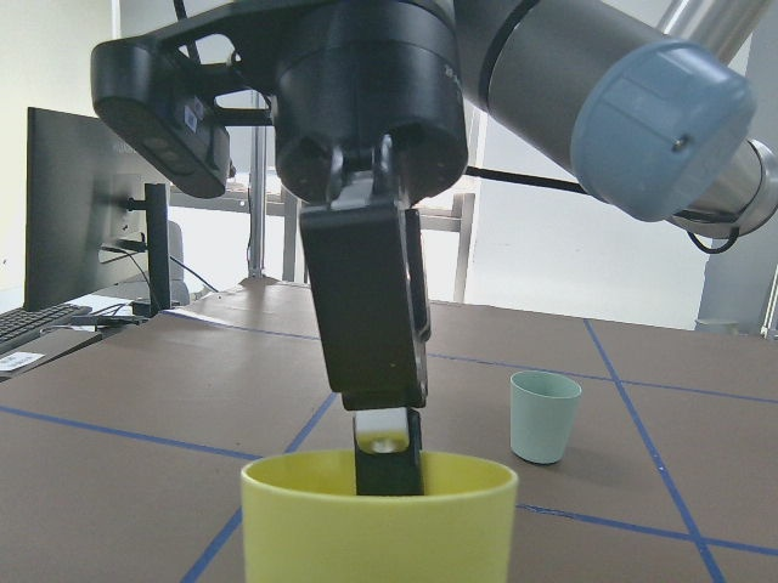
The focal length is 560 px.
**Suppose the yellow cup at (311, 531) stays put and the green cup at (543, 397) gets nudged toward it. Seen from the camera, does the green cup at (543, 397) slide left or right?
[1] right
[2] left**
[2] left

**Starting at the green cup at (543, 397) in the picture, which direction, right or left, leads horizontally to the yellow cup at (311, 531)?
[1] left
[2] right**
[1] left

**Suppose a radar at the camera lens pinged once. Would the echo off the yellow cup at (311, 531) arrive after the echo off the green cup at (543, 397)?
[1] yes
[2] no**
[2] no

